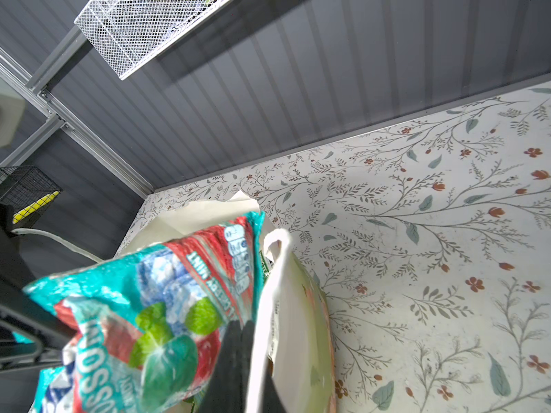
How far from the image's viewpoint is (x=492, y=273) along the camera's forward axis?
1.077ft

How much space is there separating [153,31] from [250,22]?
0.615ft

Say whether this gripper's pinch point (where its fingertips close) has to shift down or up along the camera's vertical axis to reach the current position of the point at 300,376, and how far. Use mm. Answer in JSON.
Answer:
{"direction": "down", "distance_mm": 66}

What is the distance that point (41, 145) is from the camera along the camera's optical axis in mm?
596

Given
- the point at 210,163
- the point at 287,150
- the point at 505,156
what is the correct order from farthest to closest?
the point at 210,163 > the point at 287,150 > the point at 505,156

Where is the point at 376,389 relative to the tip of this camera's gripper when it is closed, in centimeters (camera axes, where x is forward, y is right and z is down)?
(21.0, 13.3, 15.7)

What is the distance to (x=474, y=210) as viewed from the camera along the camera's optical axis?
1.235 ft

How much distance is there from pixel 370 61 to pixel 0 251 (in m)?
0.58

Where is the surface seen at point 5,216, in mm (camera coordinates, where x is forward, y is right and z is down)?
(126, -175, 6)

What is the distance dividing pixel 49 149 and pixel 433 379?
991 millimetres

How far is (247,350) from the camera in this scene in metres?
0.07

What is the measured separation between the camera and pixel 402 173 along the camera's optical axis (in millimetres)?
457

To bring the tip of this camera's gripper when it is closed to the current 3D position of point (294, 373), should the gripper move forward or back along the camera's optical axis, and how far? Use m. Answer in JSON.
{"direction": "forward", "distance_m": 0.069}

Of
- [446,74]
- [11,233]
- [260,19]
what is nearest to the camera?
[11,233]

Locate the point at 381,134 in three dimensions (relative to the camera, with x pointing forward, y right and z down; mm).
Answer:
(533, 222, -145)

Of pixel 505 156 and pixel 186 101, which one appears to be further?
pixel 186 101

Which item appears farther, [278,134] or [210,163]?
[210,163]

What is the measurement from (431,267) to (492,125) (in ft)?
0.87

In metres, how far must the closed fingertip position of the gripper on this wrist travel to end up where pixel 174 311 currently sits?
0.03

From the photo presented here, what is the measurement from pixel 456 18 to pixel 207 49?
44.9 centimetres

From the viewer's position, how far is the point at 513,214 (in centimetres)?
35.6

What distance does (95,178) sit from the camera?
73.3 cm

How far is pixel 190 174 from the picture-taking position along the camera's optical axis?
82.1cm

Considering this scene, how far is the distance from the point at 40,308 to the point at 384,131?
0.59 metres

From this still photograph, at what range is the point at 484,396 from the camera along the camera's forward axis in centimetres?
27.4

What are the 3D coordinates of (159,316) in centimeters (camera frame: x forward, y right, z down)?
(10.0, -5.3, 4.7)

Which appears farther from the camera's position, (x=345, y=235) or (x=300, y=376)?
(x=345, y=235)
